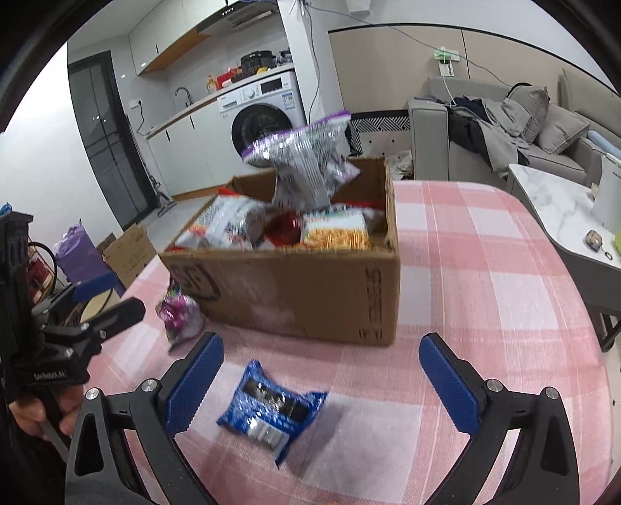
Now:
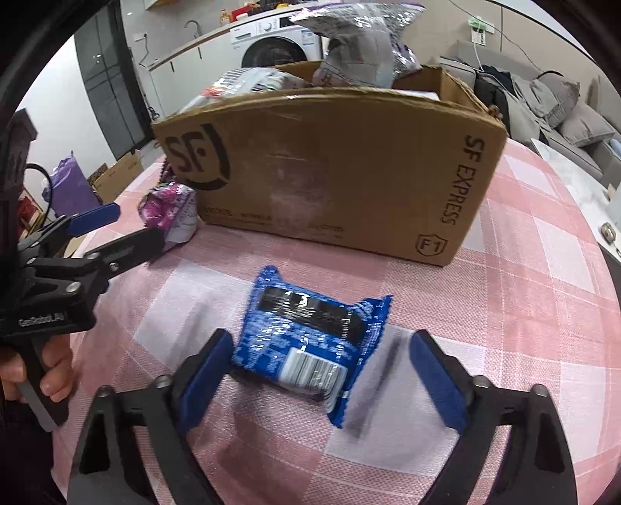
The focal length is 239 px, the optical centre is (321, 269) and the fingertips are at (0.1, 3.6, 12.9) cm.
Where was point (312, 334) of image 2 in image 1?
[269, 412]
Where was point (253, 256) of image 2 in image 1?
[245, 348]
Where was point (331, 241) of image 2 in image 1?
[301, 335]
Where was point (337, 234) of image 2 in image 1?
[303, 331]
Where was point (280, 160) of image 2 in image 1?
[251, 289]
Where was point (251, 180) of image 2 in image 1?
[235, 299]
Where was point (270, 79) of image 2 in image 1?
[237, 217]
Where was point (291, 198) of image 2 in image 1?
[265, 311]
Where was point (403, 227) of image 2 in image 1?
[346, 326]
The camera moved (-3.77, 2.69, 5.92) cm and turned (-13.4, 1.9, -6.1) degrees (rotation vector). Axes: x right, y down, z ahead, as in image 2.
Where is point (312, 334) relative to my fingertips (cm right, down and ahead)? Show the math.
In image 1: (269, 412)
Lens distortion: too large to triangulate
Depth ≈ 10.3 cm
Right of the camera = (x - centre x) · depth / focal length = (312 - 321) · 10.3 / 239 = -0.4 cm
Down from the camera = (y - centre y) · depth / focal length = (334 - 269) · 10.3 / 239 = 2.8 cm
From the fingertips = (right, down, depth) - fingertips = (-0.4, 2.8, 10.3) - (0.1, 3.6, 12.9) = (-0.5, -0.8, -2.6) cm
Between the fingers? maybe
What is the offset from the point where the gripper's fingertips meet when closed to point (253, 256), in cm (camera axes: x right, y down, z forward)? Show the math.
In image 1: (245, 348)
Lens distortion: too large to triangulate
Depth ≈ 17.2 cm
Right of the camera ≈ -5.1 cm
Down from the camera ≈ -0.9 cm
From the fingertips = (right, down, depth) - fingertips = (-5.1, -0.9, 17.2) - (0.1, 3.6, 12.9) = (-5.2, -4.5, 4.3) cm
Between the fingers? no
